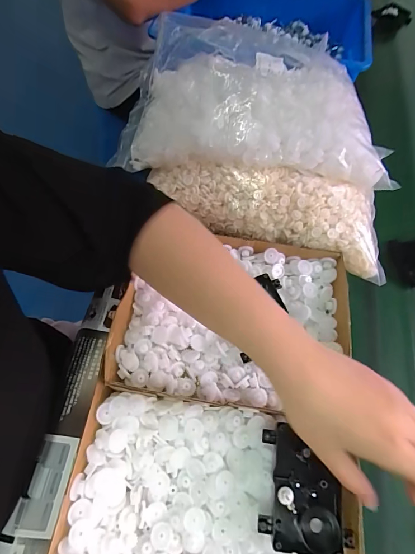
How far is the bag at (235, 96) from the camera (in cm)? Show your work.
Edge pixels: (109, 162), (399, 186)
True size: about 39.7 cm
Apparent size = sqrt((399 - 109)^2 + (186 - 162)^2) = 291 px
Focal length: about 310 px
Depth = focal length * true size / apparent size = 310 * 39.7 / 291 = 42.3 cm
